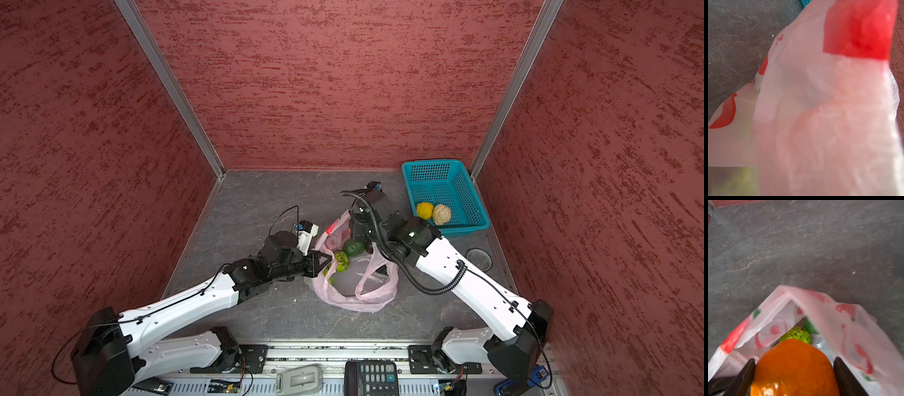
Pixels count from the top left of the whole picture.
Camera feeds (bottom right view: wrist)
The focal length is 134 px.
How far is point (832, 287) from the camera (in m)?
0.36
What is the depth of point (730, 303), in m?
0.47
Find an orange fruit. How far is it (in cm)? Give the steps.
Location: (794, 377)
Edge pixels: (754, 375), (834, 375)
Apparent span = 834 - 754 = 80 px
Physical span ≈ 4.5 cm
Distance = focal length * physical span / apparent span = 134 * 4.5 / 80 = 7.5 cm
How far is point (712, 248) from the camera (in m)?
0.58
